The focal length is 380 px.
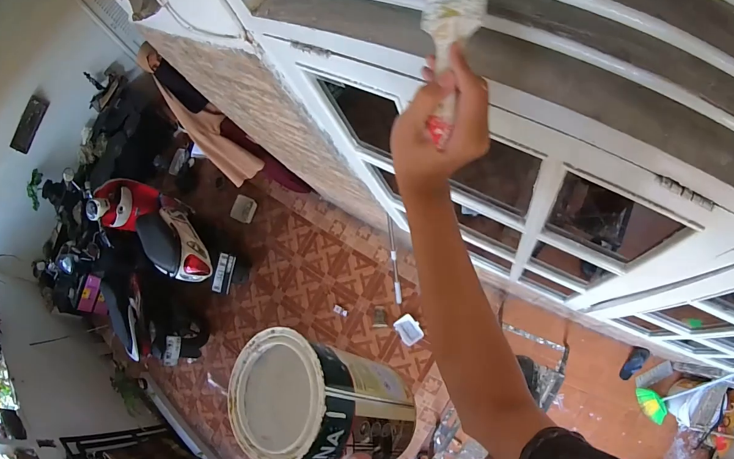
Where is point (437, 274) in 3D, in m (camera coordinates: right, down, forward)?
(0.066, 0.043, 0.353)

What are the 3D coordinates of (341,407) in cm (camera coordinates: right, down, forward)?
(-2.3, 12.3, 24.1)

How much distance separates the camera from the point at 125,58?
9.028 ft

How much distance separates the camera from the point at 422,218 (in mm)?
351

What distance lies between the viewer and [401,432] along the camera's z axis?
0.967 ft

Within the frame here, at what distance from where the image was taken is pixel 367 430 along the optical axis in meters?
0.260

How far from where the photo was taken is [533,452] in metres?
0.259

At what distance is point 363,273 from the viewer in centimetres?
247.3

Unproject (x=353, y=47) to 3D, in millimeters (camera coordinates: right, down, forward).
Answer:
(-27, -252, 487)

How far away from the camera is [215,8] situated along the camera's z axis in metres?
0.635

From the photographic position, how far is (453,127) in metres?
0.289

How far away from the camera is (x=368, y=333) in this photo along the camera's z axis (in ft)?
7.733

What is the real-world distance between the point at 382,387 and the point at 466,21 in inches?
12.40
